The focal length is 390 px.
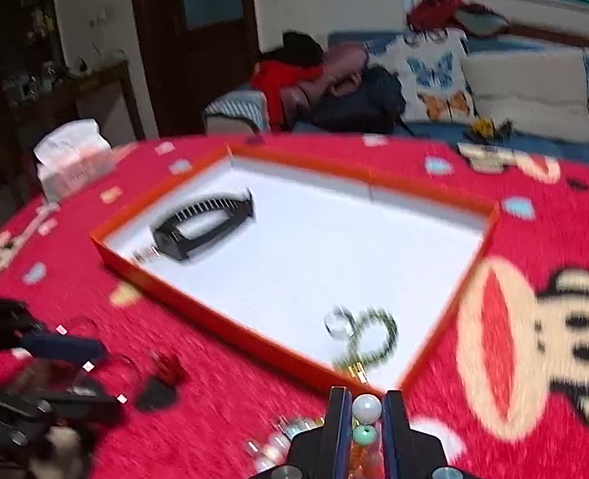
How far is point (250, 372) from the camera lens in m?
0.227

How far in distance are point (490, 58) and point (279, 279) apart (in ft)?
5.432

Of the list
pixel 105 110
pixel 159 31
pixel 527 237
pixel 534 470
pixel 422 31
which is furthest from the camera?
pixel 105 110

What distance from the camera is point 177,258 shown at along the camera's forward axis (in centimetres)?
32.4

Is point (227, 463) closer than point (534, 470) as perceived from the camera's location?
No

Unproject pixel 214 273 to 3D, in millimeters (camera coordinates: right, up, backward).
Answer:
(-63, -26, -305)

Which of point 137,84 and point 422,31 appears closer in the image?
point 422,31

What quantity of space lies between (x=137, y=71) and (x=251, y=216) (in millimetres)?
2578

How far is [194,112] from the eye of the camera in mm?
2660

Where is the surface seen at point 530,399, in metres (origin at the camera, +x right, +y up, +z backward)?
(0.128, -0.086, -0.173)

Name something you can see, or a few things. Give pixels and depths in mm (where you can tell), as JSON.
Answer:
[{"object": "tissue box", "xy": [72, 160], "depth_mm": 514}, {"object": "orange tray", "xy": [426, 344], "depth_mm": 192}, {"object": "black watch band", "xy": [200, 228]}, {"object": "red knot charm", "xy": [164, 367], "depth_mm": 228}, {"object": "multicolour bead bracelet", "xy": [364, 425]}, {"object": "green bead bracelet", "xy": [378, 333]}]

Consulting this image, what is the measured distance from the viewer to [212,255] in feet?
1.068

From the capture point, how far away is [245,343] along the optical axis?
22.7cm

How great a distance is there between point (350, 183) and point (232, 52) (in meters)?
2.337

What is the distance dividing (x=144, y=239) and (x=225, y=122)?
110.9 centimetres

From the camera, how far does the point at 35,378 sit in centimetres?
24.2

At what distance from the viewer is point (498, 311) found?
230 millimetres

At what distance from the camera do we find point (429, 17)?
1625mm
